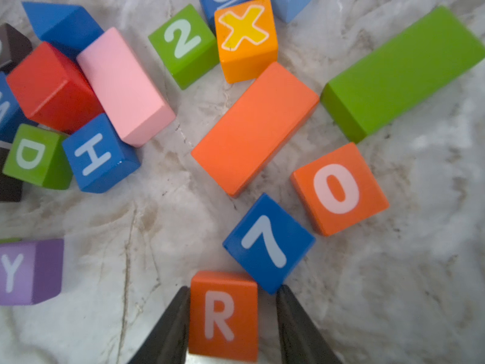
Prompt: If you rotated the image a half turn, which side of the orange brick near column 342, row 196 would the green brick near column 197, row 58 be on, right or left?
Response: right

Prompt: Suppose a calibration error shifted a marker from the orange brick near column 342, row 196 to the block near column 425, row 57. In which direction is the shift, right or left?
Response: right

